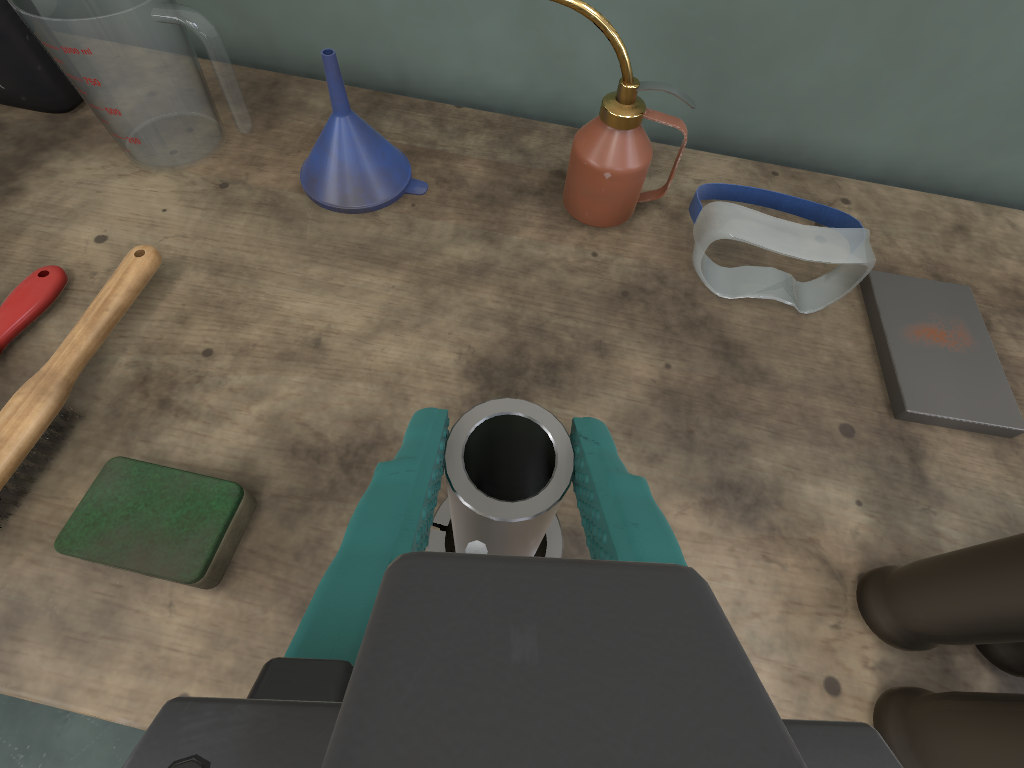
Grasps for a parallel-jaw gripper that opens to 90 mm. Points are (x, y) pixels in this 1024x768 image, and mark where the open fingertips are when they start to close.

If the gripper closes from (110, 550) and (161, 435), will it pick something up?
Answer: No

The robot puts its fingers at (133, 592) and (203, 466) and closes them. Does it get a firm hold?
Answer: Yes

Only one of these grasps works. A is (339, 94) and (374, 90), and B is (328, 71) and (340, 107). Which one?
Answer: B

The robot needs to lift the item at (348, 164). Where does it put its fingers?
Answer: [[319, 92], [354, 88]]

